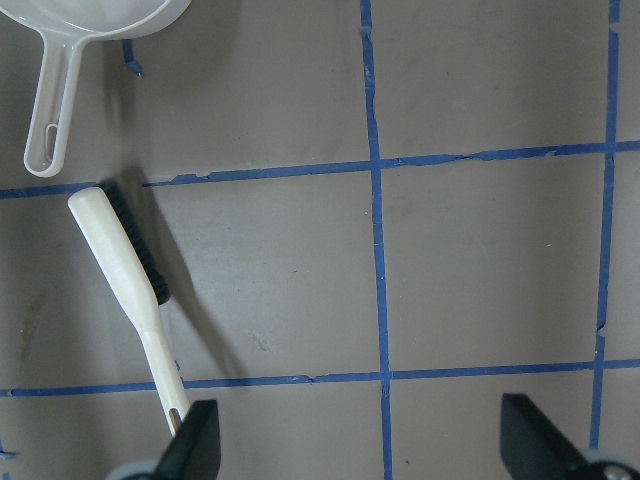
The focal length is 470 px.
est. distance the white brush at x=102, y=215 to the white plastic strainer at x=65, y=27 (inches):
7
